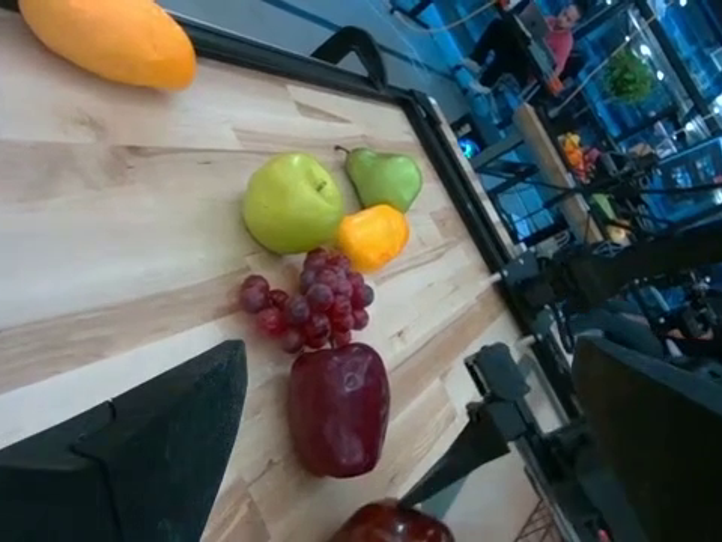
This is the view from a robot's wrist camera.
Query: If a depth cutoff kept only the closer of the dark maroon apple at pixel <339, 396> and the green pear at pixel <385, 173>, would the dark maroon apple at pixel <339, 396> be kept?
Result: Yes.
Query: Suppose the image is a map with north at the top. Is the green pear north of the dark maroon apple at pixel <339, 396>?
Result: Yes.
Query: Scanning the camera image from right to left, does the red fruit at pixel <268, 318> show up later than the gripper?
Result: Yes.
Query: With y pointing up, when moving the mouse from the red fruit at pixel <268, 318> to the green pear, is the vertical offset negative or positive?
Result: Positive.
